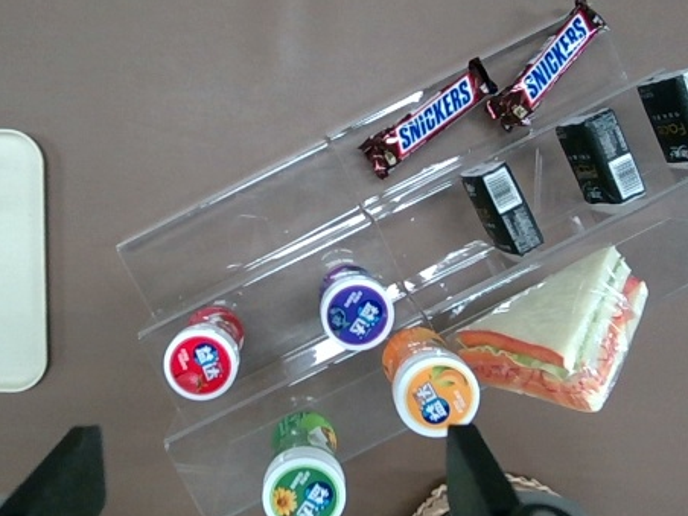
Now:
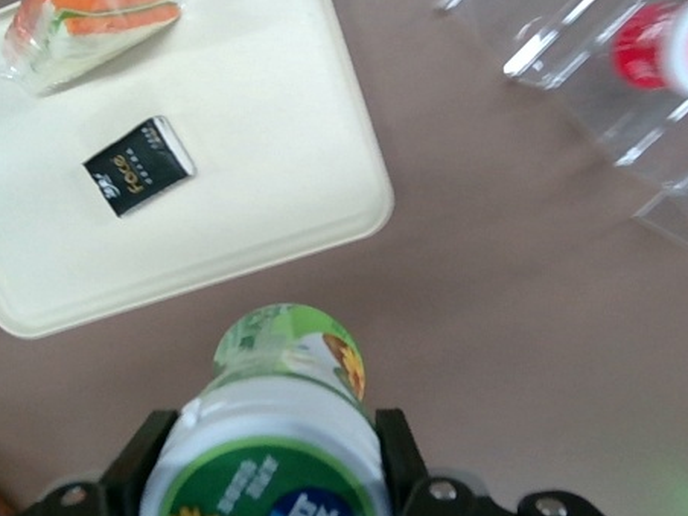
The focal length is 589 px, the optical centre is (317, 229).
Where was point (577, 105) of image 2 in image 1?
hidden
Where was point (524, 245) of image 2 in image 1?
[138, 439]
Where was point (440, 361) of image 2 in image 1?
hidden
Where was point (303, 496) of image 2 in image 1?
out of view
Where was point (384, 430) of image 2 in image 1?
on the gripper
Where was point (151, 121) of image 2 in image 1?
out of view
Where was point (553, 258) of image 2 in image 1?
[158, 455]
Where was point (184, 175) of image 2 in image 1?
out of view
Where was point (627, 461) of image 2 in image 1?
out of view
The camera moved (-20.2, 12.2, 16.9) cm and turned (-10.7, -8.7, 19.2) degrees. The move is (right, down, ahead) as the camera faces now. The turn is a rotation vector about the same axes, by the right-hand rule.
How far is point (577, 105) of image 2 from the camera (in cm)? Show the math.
In image 1: hidden, so can't triangulate
Depth ≈ 45.9 cm
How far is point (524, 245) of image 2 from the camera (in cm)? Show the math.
In image 1: (138, 439)
Lens distortion: small
Without the rotation = (138, 439) rotated by (10.7, 8.7, -19.2) degrees = (292, 348)
Shift in x = 292 − 524 = -232 px
Pixels from centre = 292 − 317 = -25 px
Depth = (focal length × move right − pixels from centre × move ahead) ÷ shift = (589 × (-20.2) − (-25) × 16.9) ÷ (-232) = (-11897.8 − (-422.5)) ÷ (-232) = -11475.3 ÷ (-232) = 49.5 cm
